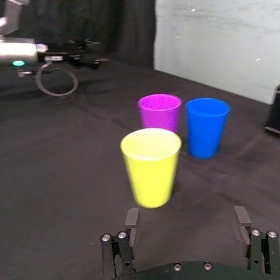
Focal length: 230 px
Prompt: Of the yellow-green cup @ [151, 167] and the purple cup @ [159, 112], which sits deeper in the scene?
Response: The purple cup.

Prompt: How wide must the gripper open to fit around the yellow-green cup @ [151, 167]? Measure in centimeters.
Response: 5.8 centimetres.

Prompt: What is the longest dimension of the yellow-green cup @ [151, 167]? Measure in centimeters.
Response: 9.5 centimetres.

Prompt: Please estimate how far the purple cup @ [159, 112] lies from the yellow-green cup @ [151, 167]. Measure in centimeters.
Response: 11.8 centimetres.

